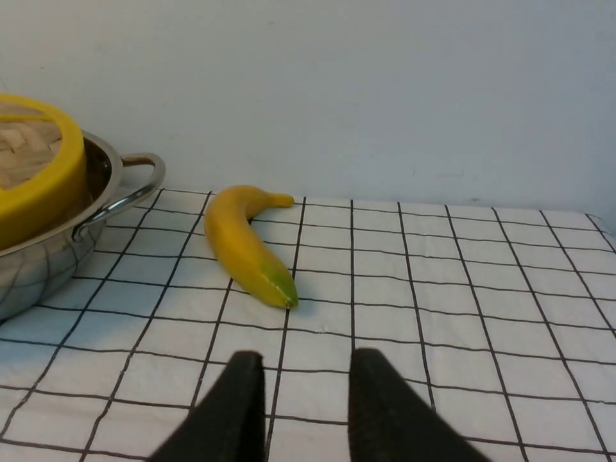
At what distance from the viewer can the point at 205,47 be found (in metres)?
0.53

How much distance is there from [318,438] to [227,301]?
0.457ft

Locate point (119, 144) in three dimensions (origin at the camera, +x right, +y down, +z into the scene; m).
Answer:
(-0.188, -0.086, 0.577)

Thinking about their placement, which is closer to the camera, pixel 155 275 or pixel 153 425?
pixel 153 425

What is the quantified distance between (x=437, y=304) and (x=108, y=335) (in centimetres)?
24.0

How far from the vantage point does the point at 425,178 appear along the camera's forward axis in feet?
1.93

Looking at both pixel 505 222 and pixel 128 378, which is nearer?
pixel 128 378

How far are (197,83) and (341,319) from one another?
0.27 m

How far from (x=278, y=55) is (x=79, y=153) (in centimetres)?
20.4

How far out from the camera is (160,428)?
1.062ft

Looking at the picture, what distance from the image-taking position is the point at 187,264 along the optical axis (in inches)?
18.56

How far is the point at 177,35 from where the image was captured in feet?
1.72

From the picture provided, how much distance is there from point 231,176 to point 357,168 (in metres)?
0.13

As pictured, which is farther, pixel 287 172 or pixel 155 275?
pixel 287 172

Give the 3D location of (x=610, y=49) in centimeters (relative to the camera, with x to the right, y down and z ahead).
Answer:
(26.3, -15.9, 52.2)

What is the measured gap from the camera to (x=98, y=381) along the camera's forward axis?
353 millimetres

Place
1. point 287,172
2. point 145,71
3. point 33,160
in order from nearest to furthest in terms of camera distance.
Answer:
point 33,160, point 145,71, point 287,172

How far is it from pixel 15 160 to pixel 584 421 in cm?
40.2

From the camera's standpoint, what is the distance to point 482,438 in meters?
0.33

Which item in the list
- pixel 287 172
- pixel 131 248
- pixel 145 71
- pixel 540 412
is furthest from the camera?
pixel 287 172

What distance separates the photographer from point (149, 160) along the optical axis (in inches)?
18.29

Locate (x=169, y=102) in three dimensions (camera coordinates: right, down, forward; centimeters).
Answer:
(-13.2, -12.3, 55.4)

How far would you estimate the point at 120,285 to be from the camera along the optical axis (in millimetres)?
441
